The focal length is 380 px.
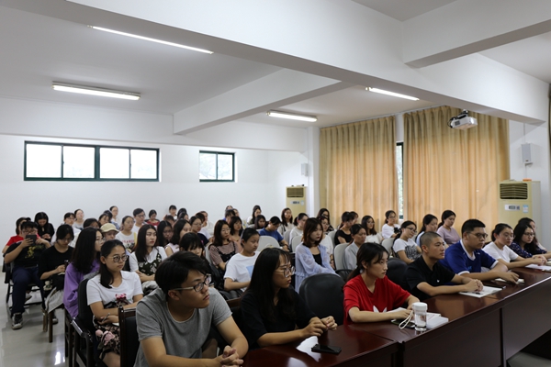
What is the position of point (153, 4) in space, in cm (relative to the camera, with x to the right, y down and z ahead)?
(-75, -111, 233)

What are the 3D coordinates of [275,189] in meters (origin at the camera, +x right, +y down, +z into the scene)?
(-0.01, 0.18, 11.05)

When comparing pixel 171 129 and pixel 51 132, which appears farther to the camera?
pixel 171 129

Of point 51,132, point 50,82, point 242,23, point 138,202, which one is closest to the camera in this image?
point 242,23

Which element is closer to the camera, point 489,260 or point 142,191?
point 489,260

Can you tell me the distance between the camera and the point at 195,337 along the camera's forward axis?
73.7 inches

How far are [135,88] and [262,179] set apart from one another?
602 centimetres

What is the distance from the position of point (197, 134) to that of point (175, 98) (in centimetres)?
156

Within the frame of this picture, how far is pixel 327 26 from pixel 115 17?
1.62 meters

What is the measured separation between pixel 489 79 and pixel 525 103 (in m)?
0.96

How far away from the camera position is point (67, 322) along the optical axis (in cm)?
330

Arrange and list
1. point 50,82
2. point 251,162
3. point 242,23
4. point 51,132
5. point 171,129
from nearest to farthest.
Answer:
1. point 242,23
2. point 50,82
3. point 51,132
4. point 171,129
5. point 251,162

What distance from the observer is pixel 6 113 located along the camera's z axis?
19.3ft

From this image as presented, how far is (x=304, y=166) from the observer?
9.41 meters

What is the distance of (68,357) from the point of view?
11.0ft

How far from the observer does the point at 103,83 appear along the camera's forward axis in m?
5.37

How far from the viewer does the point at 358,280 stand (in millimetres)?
2469

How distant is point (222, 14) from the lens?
257 centimetres

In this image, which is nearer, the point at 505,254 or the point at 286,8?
the point at 286,8

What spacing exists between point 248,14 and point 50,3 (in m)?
1.22

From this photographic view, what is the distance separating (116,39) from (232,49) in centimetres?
174

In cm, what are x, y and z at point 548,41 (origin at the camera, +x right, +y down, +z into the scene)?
(298, -155, 411)

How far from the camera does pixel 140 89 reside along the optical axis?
5.68m
